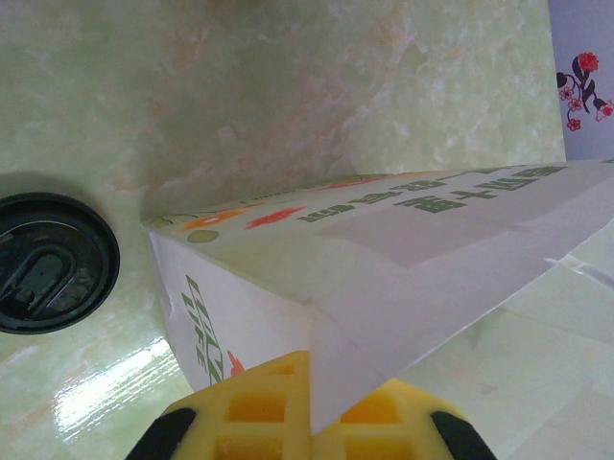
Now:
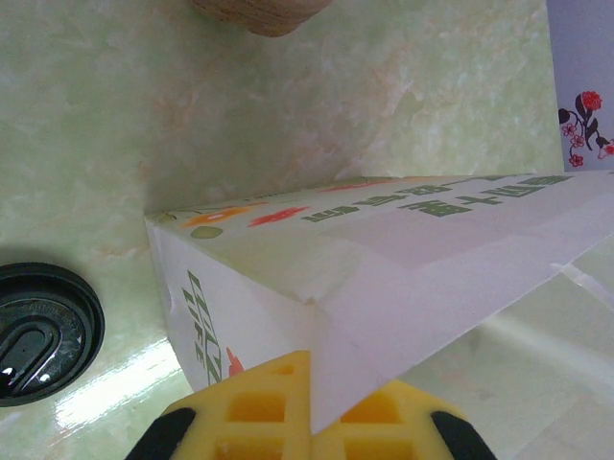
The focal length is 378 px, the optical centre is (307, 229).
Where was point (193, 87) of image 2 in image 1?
[203, 24]
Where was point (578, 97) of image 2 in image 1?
[575, 59]
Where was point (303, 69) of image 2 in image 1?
[310, 13]
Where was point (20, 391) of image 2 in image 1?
[39, 316]
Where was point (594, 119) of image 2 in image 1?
[591, 81]
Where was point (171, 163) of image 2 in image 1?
[182, 99]
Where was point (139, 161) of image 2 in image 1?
[151, 95]
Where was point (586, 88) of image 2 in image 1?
[583, 50]
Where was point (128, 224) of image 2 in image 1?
[140, 159]
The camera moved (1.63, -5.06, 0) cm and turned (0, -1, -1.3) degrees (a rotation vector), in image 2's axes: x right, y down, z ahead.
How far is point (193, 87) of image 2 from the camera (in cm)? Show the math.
Same point in image 1: (203, 24)
Lens distortion: small
Corrected for the turn = (203, 24) rotated by (0, 1, 1.3) degrees = (215, 23)
Shift in y = 23 − 87 = -64 px
Pixels from centre = 23 − 229 = -206 px
Depth = (focal length × move down − pixels from centre × move ahead) / shift = (378 × (-5.06) − (-206) × 0) / (-64) = (-1912.68 − 0) / (-64) = -1912.68 / (-64) = 29.9 cm
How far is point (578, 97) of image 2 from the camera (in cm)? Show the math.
Same point in image 1: (575, 59)
Lens distortion: small
Corrected for the turn = (575, 59) rotated by (0, 1, 1.3) degrees = (589, 63)
Shift in y = 63 − 97 = -34 px
Pixels from centre = 63 − 229 = -166 px
Depth = (focal length × move down − pixels from centre × move ahead) / shift = (378 × (-5.06) − (-166) × 0) / (-34) = (-1912.68 − 0) / (-34) = -1912.68 / (-34) = 56.3 cm
